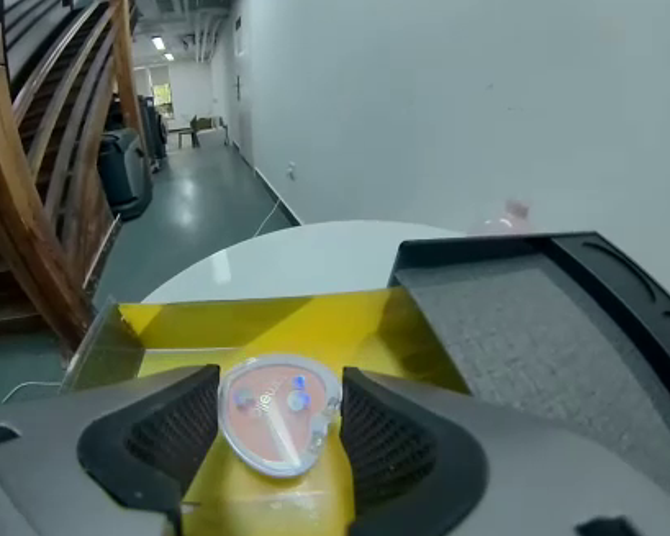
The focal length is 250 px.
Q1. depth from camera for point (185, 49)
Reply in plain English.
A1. It's roughly 8.9 feet from the lens.

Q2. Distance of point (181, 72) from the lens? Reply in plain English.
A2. Looks like 9.5 feet.

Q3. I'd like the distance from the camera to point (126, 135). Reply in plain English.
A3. The camera is 4.2 feet from point (126, 135).

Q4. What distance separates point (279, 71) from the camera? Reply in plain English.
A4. About 4.4 feet from the camera.

